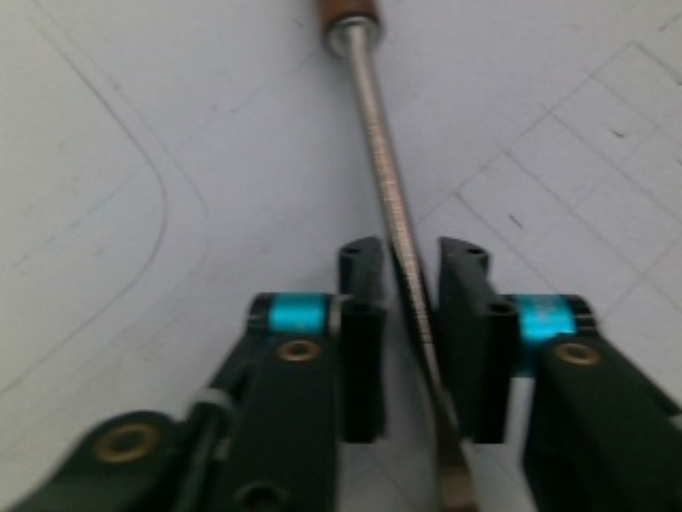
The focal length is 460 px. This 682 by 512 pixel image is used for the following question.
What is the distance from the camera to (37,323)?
0.114m

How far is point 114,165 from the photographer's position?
12.7 centimetres

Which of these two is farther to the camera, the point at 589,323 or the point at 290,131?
the point at 290,131

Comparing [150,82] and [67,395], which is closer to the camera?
[67,395]

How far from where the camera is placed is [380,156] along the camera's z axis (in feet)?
0.386

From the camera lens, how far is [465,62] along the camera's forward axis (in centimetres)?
13.5

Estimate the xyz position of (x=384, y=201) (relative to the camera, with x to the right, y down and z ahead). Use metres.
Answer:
(0.011, -0.013, 0.113)

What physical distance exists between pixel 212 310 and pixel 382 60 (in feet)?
0.282

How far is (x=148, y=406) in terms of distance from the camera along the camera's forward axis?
106 mm

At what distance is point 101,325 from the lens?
113 mm

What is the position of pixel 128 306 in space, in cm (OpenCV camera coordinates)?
(-5.1, 1.2, 11.4)

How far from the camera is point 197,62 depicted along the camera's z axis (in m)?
0.138

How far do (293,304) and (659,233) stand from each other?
0.328 ft

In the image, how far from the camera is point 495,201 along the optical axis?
0.120 m

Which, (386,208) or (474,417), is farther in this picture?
(386,208)

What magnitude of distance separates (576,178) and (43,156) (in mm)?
144

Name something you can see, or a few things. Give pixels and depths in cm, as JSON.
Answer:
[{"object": "thin metal shaft", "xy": [388, 161], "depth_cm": 11.7}]

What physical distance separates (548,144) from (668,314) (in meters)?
0.053
